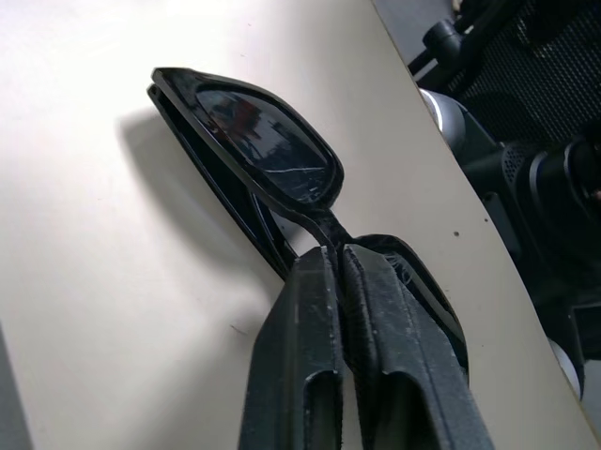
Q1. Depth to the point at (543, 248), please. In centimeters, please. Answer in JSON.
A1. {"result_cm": 24.5}

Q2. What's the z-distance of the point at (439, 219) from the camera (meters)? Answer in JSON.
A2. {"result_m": 0.148}

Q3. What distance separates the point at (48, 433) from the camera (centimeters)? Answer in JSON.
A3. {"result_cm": 8.1}

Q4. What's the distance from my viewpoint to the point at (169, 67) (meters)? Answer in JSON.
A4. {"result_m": 0.110}

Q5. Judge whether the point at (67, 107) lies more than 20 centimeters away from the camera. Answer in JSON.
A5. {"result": false}

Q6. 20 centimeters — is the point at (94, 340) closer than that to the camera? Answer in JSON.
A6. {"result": true}

